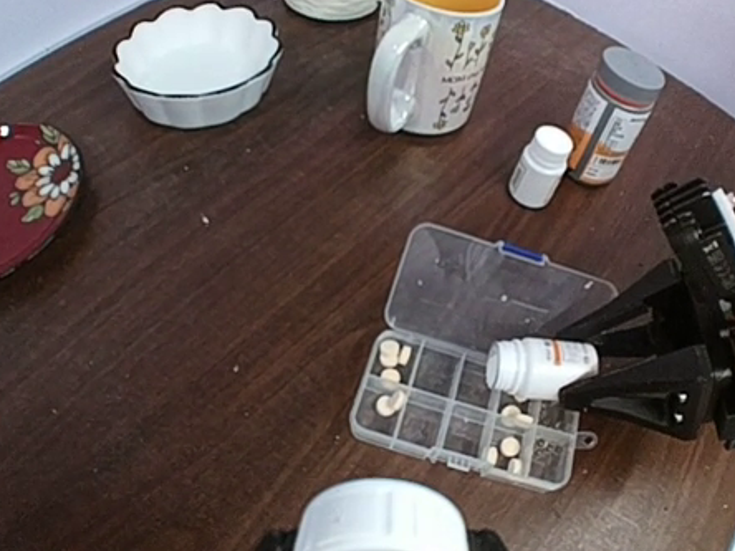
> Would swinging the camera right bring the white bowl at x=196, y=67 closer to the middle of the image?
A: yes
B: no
B
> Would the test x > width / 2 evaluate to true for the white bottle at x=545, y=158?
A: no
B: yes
B
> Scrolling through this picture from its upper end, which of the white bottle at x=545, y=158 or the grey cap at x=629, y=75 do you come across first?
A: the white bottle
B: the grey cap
B
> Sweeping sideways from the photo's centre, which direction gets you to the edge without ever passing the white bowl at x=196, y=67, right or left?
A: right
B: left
A
